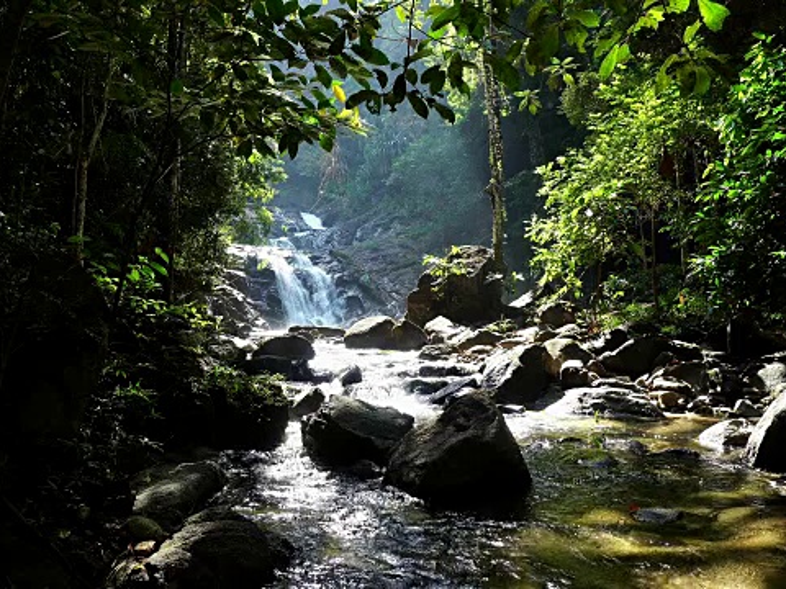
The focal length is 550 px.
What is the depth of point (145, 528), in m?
3.770
